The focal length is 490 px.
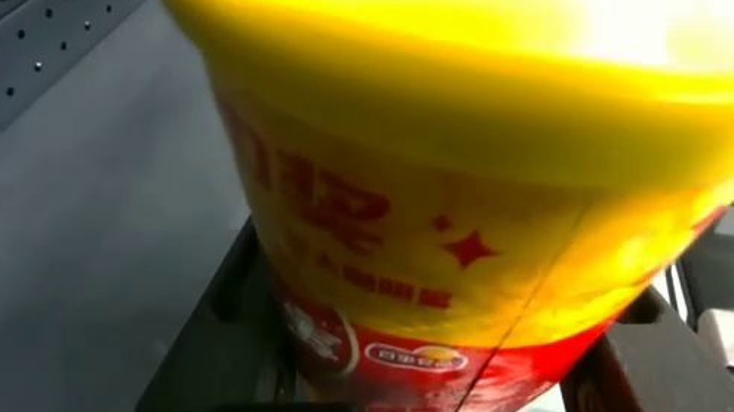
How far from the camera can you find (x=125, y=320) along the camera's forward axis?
0.716 ft

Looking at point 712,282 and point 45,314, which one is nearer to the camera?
point 45,314

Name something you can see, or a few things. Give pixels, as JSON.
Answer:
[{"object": "red chip can", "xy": [396, 263]}]

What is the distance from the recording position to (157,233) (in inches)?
9.70

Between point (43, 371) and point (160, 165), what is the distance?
0.117 metres

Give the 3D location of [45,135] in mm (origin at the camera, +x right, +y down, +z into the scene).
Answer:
(-191, -42, 289)

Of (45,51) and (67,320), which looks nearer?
(67,320)

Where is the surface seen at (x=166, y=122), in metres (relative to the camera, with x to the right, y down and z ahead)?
(-0.123, -0.051, 0.298)

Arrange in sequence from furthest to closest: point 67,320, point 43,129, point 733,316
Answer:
point 733,316
point 43,129
point 67,320

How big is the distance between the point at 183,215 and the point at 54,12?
0.625ft

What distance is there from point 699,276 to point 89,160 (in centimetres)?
47.5

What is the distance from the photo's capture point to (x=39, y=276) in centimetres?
23.1

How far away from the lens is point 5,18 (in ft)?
0.959

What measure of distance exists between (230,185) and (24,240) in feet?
0.334

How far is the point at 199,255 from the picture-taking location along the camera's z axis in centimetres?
23.9

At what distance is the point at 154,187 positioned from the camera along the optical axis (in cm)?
26.5

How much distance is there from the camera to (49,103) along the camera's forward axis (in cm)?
30.7

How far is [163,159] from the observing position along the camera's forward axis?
27.9 cm
